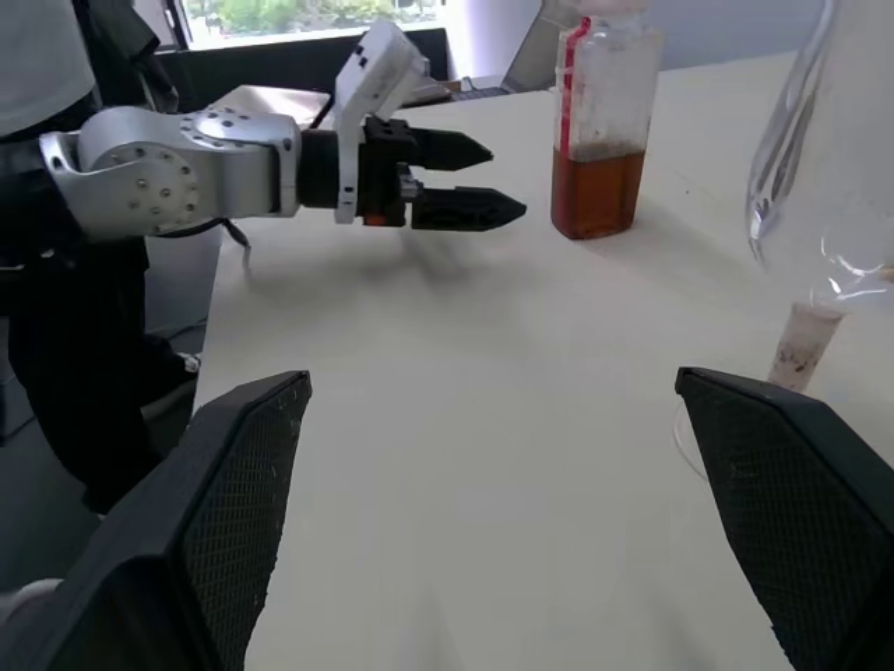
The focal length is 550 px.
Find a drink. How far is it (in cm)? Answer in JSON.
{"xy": [594, 192], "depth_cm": 38.3}
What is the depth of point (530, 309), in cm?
33.7
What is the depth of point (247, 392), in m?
0.09
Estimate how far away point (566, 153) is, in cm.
36.5
